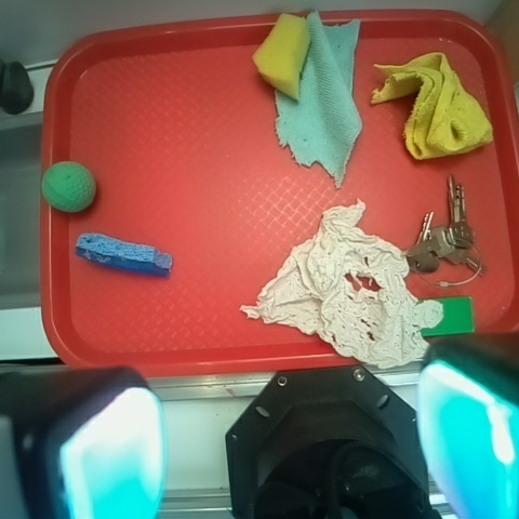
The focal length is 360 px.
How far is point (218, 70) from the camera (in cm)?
30.1
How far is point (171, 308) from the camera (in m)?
0.284
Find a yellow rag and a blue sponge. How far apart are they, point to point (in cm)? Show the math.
Yellow rag: at (447, 123), depth ≈ 26.9 cm
Blue sponge: at (101, 249), depth ≈ 26.4 cm
Gap across the image ≈ 28.0 cm
Depth gap = 26.9 − 26.4 = 0.5 cm
Distance = √(gap across the image² + depth gap²) = √(28.0² + 0.5²) = 28.0 cm
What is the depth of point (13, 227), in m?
0.308
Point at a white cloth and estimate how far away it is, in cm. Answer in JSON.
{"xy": [317, 294], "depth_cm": 27.8}
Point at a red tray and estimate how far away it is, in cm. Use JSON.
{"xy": [163, 107], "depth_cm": 29.9}
